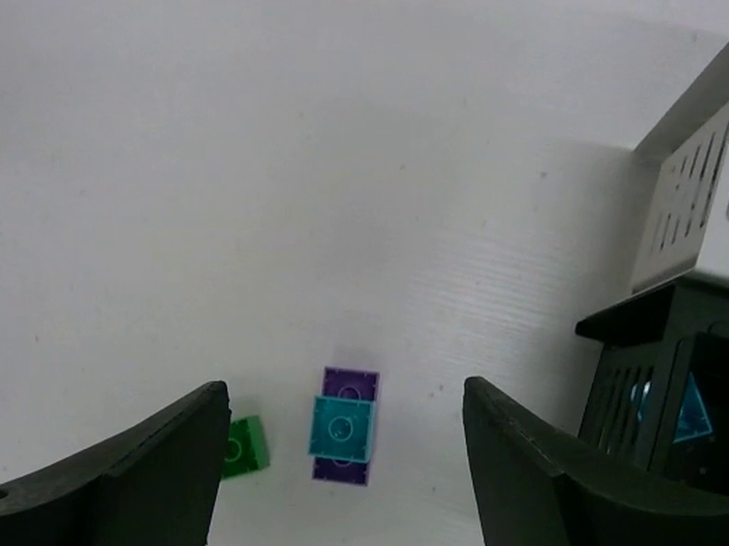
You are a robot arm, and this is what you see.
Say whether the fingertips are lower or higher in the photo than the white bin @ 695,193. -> In the photo, the fingertips appear lower than the white bin @ 695,193.
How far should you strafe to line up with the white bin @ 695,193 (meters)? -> It comes to 0.153 m right.
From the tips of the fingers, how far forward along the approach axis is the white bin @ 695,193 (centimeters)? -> About 11.7 cm.
